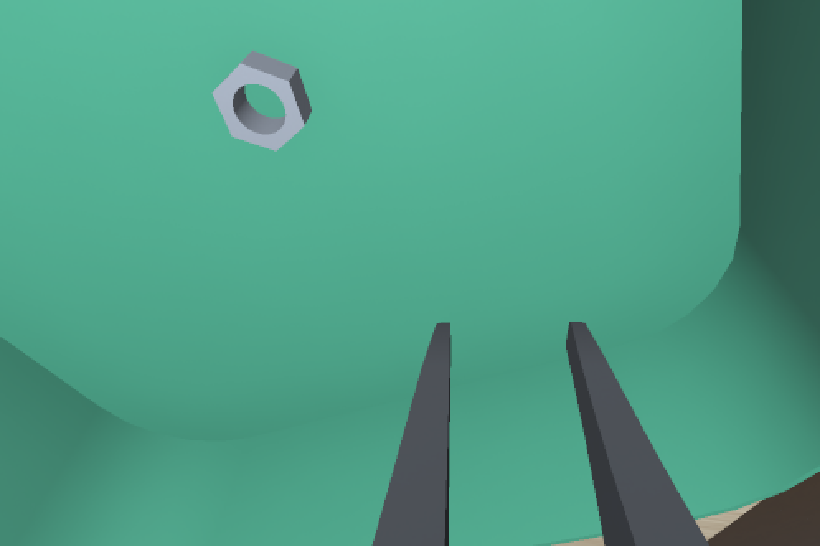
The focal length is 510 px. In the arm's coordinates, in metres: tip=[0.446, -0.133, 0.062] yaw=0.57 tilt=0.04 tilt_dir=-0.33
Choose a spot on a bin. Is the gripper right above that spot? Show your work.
Bin: pixel (426, 182)
Spot straight below the gripper: (490, 191)
Error right in the picture ≈ -0.019 m
Error up in the picture ≈ 0.003 m
Picture right, in the arm's axes = (cos(yaw), sin(yaw)) = (cos(0.57), sin(0.57)) = (0.842, 0.540)
Picture up, in the arm's axes = (-sin(yaw), cos(yaw)) = (-0.540, 0.842)
Move = error right × picture right + error up × picture up = -0.019 × (0.842, 0.540) + 0.003 × (-0.540, 0.842) = (-0.018, -0.008) m
Target = tip + move = (0.446, -0.133) + (-0.018, -0.008) = (0.428, -0.141) m
Distance to move = √((-0.018)² + (-0.008)²) = 0.01970 m
Lined up (within 0.02 m)? 0.01970 < 0.02, so yes
